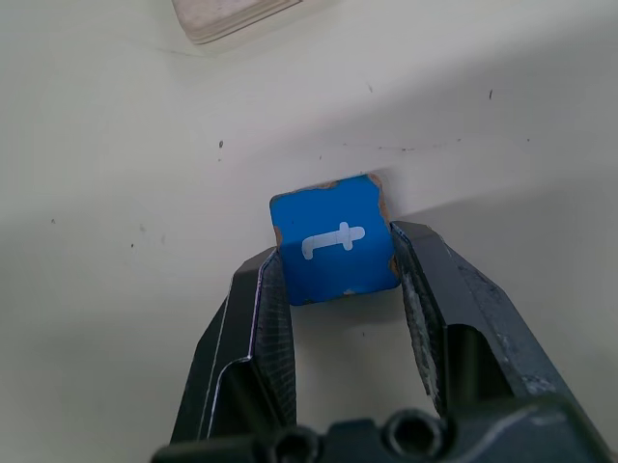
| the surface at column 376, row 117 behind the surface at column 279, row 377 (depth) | 3.7 cm |
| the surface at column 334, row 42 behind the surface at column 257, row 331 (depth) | 4.6 cm |
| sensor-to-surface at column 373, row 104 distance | 11.1 cm |
